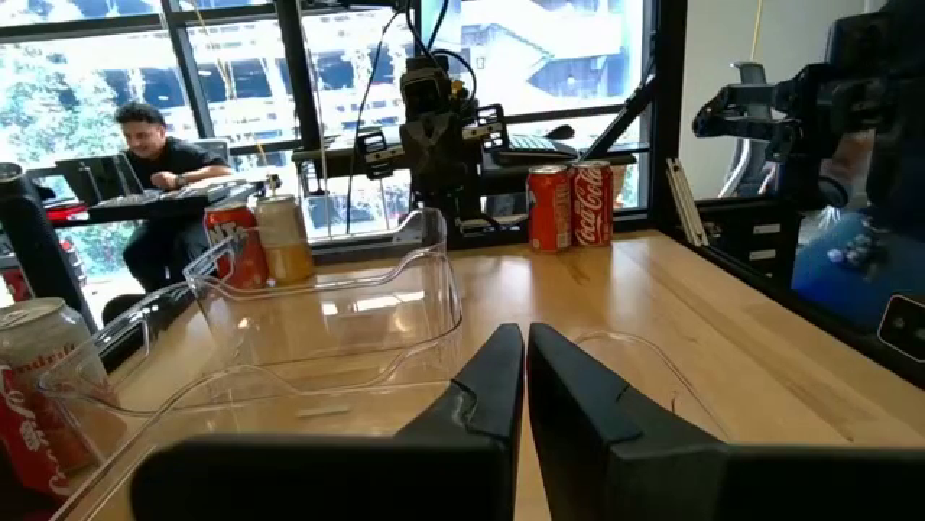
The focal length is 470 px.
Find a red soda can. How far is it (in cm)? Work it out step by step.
Position in the image: (547, 180)
Opposite edges: (548, 165), (551, 250)
Size in pixels = √((551 - 548)² + (250 - 165)²) = 85 px
Real size ≈ 12.7 cm
Depth = focal length · real size / size in pixels = 470 · 12.7 / 85 = 70.2 cm
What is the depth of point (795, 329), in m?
0.447
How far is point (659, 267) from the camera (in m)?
0.629
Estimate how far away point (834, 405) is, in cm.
33.8
